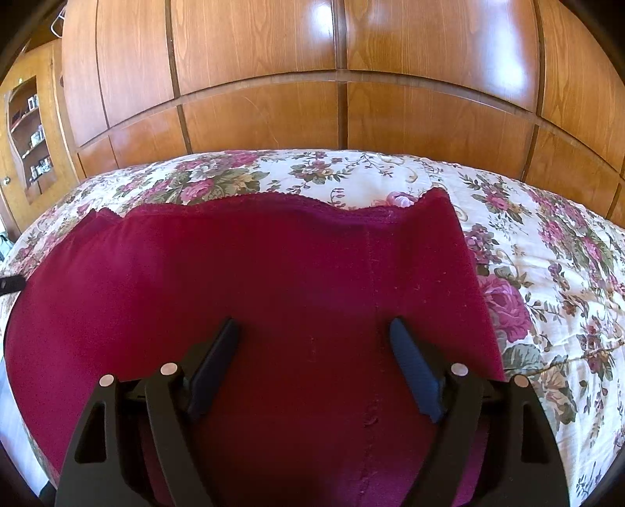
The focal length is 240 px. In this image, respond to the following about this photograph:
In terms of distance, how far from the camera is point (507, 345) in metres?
0.107

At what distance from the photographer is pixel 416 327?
0.108m

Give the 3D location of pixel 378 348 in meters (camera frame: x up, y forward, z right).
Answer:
(-0.040, 0.103, 0.031)

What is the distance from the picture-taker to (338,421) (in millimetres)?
82

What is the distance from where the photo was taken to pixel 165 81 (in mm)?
377

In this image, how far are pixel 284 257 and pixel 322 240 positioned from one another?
0.083ft

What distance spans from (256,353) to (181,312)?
0.053 meters

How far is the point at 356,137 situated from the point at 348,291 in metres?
0.379

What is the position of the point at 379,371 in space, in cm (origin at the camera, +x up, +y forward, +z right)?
(-4.8, 9.5, 3.0)

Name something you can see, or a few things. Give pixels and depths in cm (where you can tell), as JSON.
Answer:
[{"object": "glossy wooden panelled wardrobe", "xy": [336, 77], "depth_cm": 33.4}, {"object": "scalloped lace hem", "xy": [275, 197]}]

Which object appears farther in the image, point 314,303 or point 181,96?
point 181,96

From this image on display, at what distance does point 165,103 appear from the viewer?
0.422 metres

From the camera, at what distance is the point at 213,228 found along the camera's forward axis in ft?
0.517

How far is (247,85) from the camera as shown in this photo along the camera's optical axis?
37.5 cm

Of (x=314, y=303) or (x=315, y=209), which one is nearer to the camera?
(x=314, y=303)

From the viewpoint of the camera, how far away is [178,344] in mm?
109

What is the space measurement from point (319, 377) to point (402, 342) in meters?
0.039

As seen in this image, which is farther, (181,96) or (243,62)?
(181,96)
